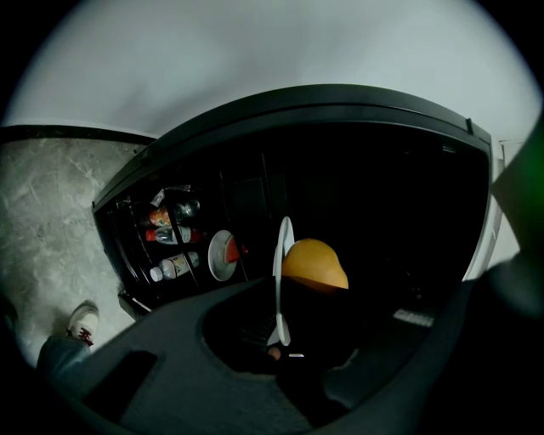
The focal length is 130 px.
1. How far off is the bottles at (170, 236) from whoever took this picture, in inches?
13.2 inches.
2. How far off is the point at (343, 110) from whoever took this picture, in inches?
2.7 inches.
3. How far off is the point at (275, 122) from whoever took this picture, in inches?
3.1 inches.
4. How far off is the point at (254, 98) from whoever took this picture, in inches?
3.0 inches.
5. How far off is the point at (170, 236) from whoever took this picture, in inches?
13.2 inches.
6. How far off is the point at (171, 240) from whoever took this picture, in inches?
13.4 inches.
